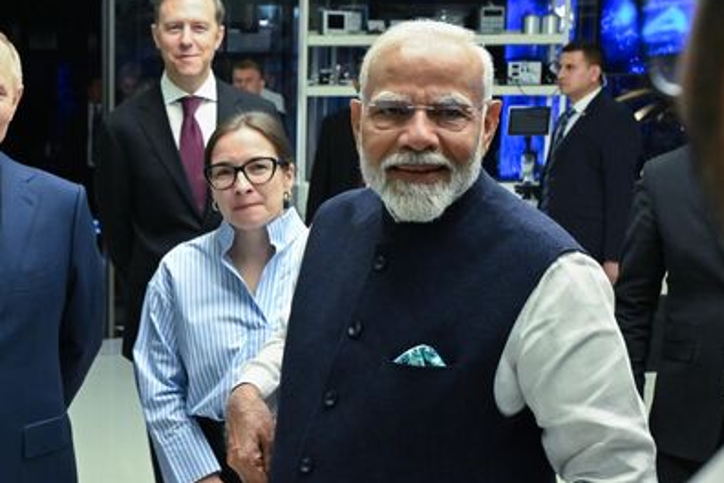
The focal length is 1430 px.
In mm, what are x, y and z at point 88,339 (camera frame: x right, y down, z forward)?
(-646, 231, 3365)

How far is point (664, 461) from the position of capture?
357 cm

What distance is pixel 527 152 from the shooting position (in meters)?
8.32

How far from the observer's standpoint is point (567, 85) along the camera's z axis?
24.2 ft

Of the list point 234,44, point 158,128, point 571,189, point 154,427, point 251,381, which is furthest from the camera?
point 234,44

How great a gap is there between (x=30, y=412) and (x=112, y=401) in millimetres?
4358

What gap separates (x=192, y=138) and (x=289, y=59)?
4482mm

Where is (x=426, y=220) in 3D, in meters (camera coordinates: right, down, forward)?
(0.09, -0.03, 2.08)

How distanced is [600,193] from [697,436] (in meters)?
3.63

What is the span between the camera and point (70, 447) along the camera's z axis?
3.22 metres

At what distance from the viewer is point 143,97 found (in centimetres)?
468

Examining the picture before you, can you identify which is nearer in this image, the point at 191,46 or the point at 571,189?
the point at 191,46

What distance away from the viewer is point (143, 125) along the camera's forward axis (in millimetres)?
4588

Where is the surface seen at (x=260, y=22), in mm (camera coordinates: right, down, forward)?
(-632, -1359, 8924)

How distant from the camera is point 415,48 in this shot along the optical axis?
2154mm

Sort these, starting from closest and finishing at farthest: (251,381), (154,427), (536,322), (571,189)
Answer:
(536,322), (251,381), (154,427), (571,189)

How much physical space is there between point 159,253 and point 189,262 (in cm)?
129

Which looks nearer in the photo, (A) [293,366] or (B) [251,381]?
(A) [293,366]

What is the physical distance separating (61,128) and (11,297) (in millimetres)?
8666

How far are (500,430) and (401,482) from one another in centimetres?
15

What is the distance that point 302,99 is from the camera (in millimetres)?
8369

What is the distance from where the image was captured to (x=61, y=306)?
10.5ft

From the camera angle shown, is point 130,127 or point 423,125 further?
point 130,127
